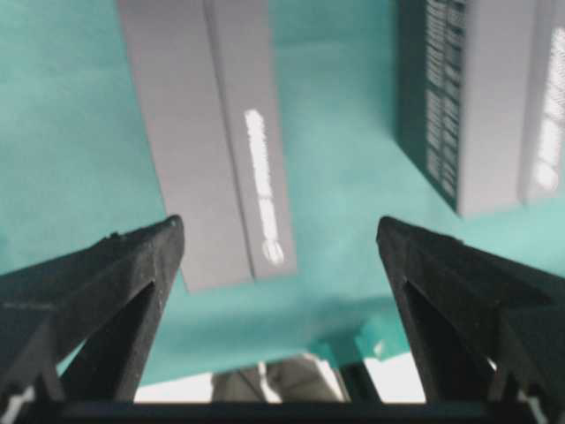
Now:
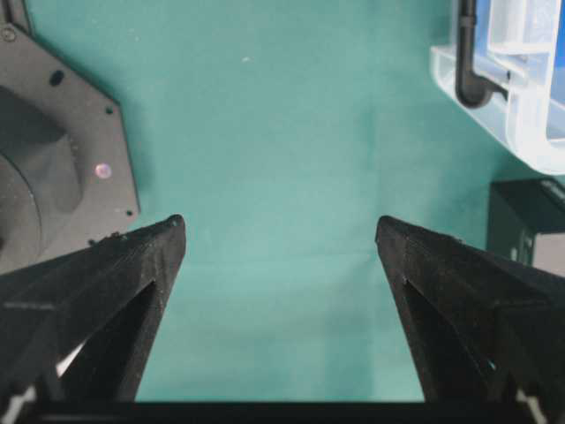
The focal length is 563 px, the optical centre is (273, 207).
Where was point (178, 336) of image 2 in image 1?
out of view
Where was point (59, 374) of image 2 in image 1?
on the gripper
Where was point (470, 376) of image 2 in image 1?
on the gripper
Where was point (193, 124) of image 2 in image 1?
out of view
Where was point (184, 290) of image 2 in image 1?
out of view
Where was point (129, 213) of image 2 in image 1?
out of view
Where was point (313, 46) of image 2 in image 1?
out of view
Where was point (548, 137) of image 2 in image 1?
out of view
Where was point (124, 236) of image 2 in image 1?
on the gripper
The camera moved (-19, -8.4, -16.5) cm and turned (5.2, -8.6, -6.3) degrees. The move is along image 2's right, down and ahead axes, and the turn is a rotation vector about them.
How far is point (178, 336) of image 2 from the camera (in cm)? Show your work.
In image 1: out of view, so can't triangulate
Estimated depth ≈ 49.4 cm
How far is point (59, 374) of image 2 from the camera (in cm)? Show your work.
In image 1: it moves with the camera, so can't triangulate
Estimated depth ≈ 9.6 cm
